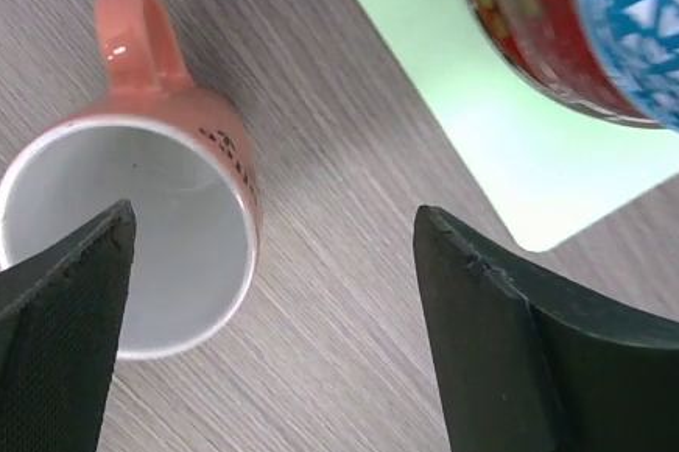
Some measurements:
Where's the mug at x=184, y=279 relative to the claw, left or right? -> left
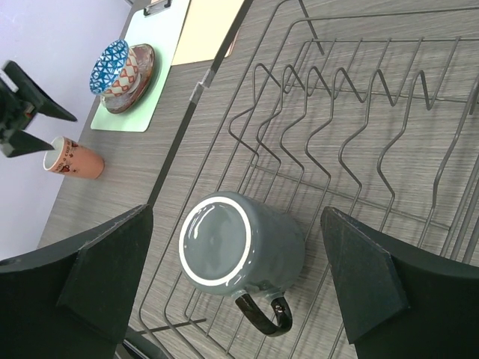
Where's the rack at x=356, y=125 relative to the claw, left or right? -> right
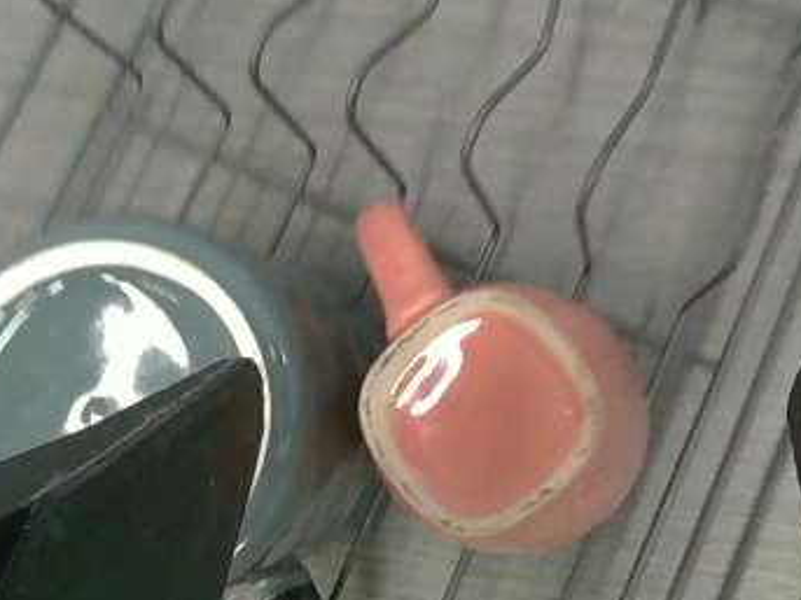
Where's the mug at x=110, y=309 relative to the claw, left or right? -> left
